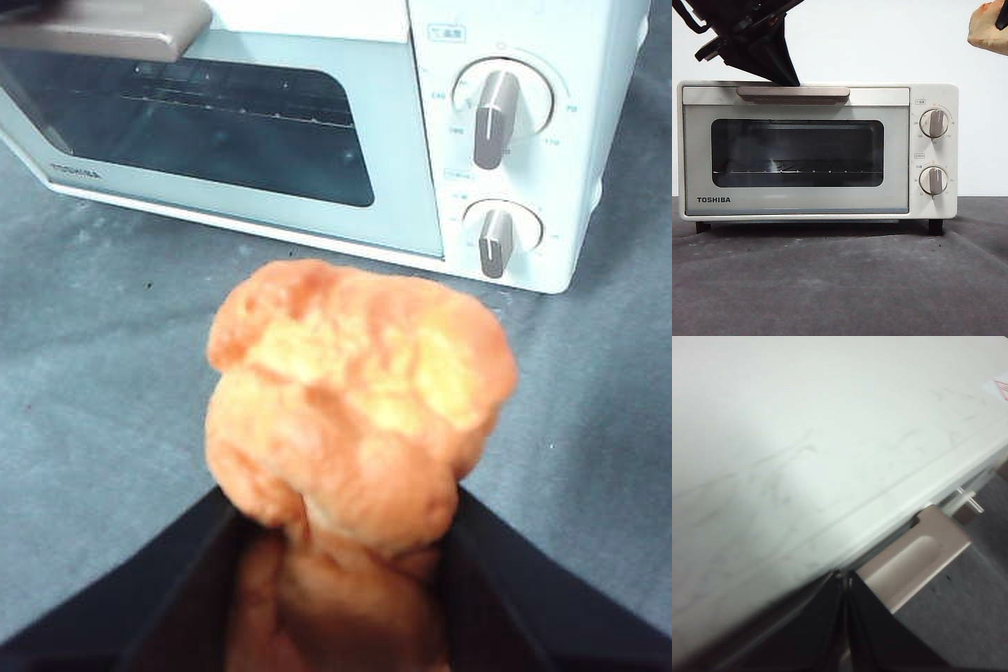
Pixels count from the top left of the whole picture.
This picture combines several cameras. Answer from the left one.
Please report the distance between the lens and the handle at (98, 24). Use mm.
242
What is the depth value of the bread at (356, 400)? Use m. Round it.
0.09
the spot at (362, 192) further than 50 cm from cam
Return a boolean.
False
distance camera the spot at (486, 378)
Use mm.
96
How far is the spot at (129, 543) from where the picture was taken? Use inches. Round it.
14
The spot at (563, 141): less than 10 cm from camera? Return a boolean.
False
